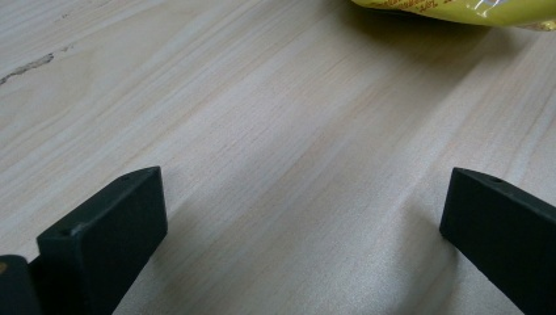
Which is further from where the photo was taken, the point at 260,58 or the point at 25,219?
the point at 260,58

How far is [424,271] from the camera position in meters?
0.09

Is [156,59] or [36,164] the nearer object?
[36,164]

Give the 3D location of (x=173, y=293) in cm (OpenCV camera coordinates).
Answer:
(-3.4, 4.4, 9.1)

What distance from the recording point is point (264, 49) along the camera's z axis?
0.448 ft

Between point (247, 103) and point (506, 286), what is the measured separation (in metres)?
0.10

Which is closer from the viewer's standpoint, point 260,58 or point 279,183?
point 279,183

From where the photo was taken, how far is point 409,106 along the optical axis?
0.12 m

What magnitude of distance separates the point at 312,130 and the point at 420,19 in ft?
0.30

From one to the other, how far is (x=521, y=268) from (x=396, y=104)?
0.08 meters

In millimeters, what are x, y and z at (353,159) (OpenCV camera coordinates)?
(29, 1, 112)

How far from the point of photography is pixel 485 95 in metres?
0.13

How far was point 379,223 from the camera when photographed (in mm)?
101

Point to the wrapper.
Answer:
[460,9]

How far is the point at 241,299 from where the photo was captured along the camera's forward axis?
0.09 m

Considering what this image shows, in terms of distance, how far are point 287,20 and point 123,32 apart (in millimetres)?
83

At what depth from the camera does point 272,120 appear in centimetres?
12.0

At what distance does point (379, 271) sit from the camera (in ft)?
0.31
